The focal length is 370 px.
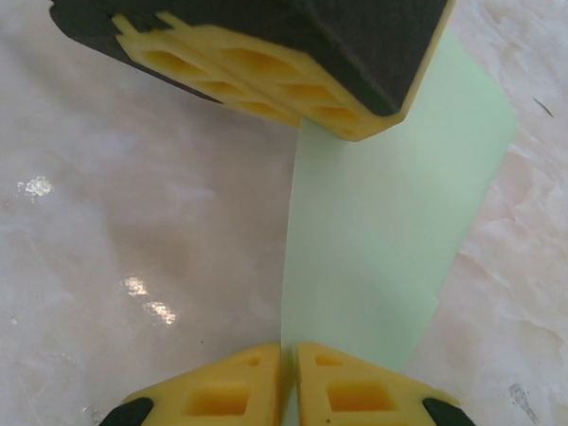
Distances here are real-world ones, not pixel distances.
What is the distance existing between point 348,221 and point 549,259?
92mm

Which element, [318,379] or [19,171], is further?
[19,171]

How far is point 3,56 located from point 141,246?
0.078 meters

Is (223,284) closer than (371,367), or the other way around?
(371,367)

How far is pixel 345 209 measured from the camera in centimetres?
12.8

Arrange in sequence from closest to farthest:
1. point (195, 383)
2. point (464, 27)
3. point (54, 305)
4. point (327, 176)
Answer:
point (195, 383)
point (54, 305)
point (327, 176)
point (464, 27)

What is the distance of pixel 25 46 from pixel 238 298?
0.109 m

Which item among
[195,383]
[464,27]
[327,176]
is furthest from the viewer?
[464,27]

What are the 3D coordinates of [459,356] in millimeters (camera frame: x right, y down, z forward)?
(61, 49, 126)

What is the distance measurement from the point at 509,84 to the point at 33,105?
0.204 m

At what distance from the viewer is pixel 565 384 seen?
0.435ft

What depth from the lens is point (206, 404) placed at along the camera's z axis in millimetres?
71

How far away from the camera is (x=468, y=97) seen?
0.168 metres

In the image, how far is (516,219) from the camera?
6.05 inches

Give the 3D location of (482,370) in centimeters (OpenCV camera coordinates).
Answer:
(6.9, 5.5, 12.6)

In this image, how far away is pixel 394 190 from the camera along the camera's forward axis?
138 millimetres

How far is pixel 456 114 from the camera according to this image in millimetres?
161

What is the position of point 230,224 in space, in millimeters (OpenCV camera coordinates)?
(-17, 4, 121)

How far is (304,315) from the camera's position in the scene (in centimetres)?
11.5

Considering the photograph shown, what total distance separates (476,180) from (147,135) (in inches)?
5.10

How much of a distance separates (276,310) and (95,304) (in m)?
0.052

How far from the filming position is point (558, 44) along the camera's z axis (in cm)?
20.5

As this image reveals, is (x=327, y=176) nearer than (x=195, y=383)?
No
